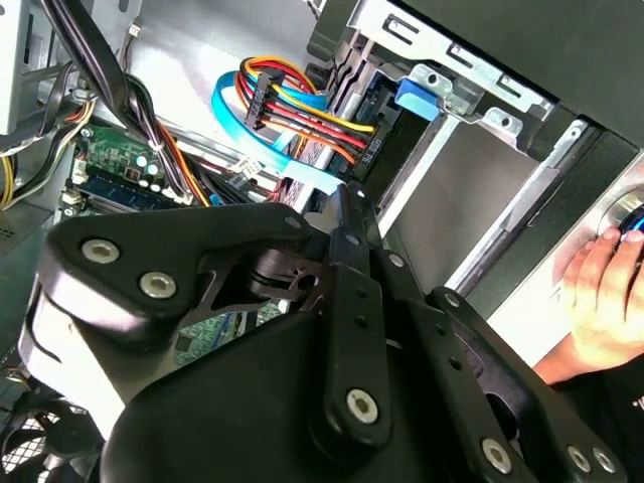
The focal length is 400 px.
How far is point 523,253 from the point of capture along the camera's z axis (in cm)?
17.1

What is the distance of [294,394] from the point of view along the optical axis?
2.77 inches

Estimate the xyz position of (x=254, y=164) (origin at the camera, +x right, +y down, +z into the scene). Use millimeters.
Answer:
(-46, -51, 272)

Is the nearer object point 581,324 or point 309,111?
point 309,111

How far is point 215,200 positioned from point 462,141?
0.570ft

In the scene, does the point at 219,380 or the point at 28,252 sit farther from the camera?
the point at 28,252

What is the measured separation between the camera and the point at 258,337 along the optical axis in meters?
0.079

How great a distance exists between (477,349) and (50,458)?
352mm

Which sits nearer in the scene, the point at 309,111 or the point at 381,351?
the point at 381,351

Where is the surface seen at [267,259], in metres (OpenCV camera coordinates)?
(-0.014, 0.005, 0.106)

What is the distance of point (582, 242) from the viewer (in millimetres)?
380

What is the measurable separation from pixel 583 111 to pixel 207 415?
0.156 meters

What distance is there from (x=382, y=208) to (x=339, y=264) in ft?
0.283

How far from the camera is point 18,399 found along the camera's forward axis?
1.070ft

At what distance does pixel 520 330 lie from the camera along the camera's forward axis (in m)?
0.437

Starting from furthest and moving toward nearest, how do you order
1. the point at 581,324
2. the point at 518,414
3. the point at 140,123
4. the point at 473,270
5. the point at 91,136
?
1. the point at 581,324
2. the point at 91,136
3. the point at 140,123
4. the point at 473,270
5. the point at 518,414

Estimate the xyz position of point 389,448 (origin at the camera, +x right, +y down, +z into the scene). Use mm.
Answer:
(12, 36, 68)

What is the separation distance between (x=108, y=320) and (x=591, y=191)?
0.173 meters

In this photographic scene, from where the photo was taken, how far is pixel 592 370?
47.4 centimetres

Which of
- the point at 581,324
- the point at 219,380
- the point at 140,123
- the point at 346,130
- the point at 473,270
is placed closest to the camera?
the point at 219,380

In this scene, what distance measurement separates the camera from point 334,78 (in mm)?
237

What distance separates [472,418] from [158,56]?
0.304m

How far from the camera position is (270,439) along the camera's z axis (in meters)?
0.061
